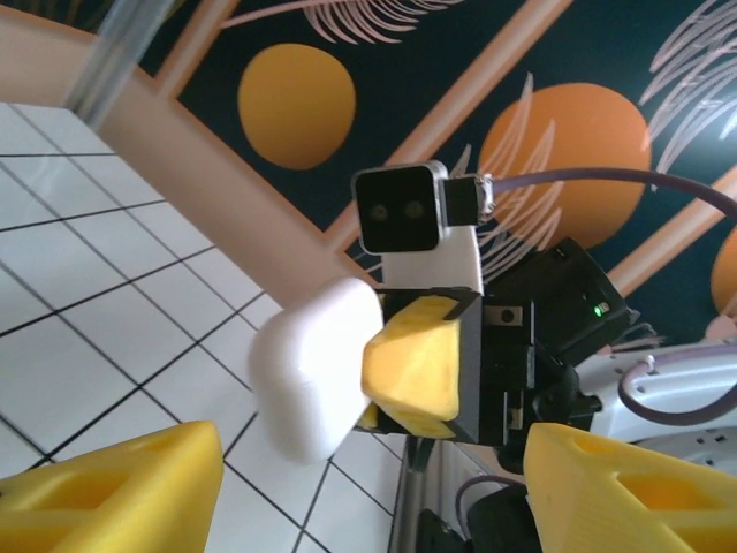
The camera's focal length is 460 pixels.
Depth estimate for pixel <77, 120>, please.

Its depth is about 66.5 centimeters.

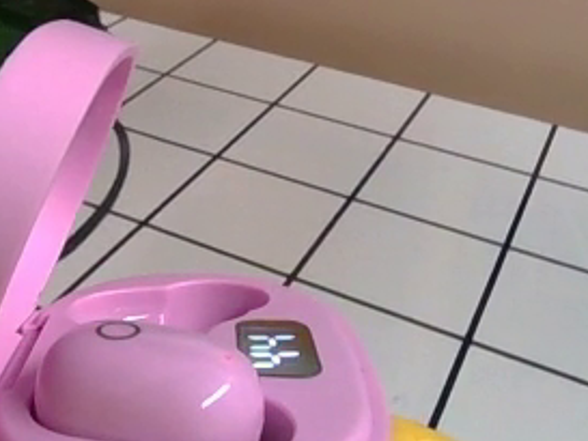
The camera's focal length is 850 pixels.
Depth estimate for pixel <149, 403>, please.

Its depth is about 7.1 centimeters.

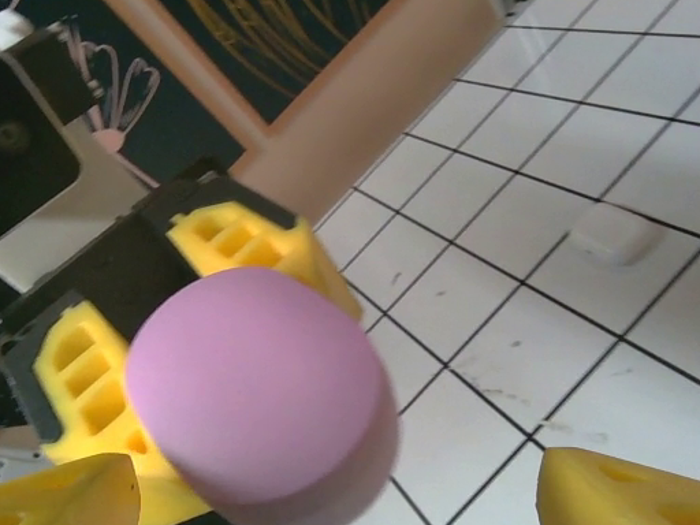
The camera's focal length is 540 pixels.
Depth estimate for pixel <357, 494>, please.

Its depth is about 8.6 centimeters.

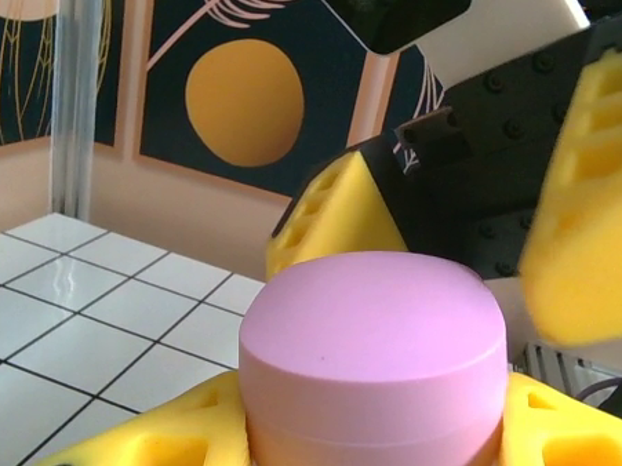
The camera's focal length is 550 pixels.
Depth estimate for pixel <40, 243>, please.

Its depth is about 75.6 centimeters.

